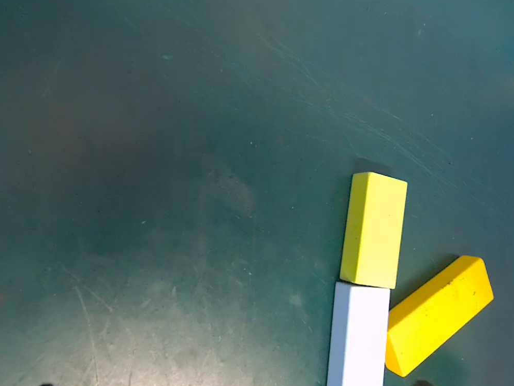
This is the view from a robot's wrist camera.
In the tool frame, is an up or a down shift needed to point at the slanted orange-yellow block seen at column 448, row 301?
Down
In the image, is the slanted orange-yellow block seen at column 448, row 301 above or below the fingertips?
Above
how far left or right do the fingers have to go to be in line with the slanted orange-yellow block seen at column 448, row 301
Right by 5.3 inches
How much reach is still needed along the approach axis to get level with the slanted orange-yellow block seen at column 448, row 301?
4.0 inches
